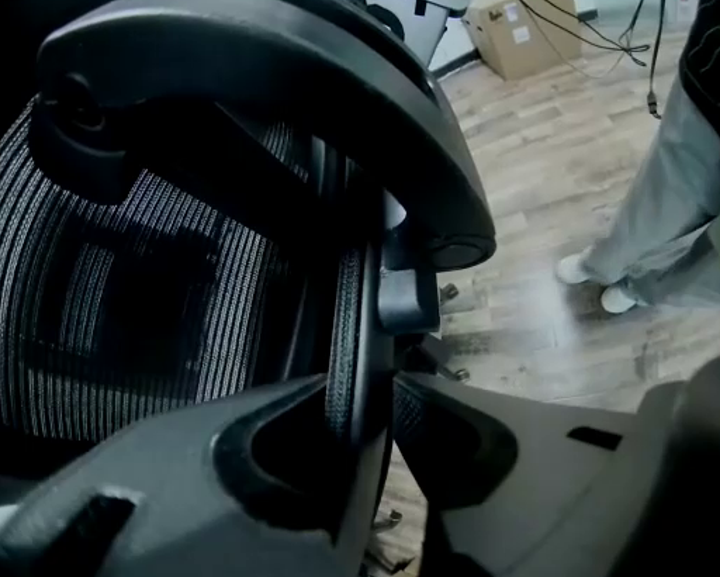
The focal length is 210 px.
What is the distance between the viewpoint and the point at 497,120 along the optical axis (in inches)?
36.93

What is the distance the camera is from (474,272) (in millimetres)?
905

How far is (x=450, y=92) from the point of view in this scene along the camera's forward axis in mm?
1205

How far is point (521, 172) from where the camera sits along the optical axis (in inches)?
32.41

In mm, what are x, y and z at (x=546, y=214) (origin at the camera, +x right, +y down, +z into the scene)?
(828, -313, 727)

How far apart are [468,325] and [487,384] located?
0.261m

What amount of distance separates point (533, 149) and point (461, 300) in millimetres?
895

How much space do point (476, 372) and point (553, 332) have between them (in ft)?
1.142

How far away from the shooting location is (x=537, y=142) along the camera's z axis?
30.35 inches

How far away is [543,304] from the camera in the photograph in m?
0.693

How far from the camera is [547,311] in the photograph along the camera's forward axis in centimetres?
67.7

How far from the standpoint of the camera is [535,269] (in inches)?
28.92

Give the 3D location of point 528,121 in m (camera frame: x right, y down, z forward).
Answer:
(0.970, -0.934, 0.809)

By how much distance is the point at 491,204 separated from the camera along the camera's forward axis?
35.71 inches

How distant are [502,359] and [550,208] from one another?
27.28 inches

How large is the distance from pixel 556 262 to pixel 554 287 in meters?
0.106

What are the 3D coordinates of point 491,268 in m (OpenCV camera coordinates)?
(0.588, -0.084, 0.859)
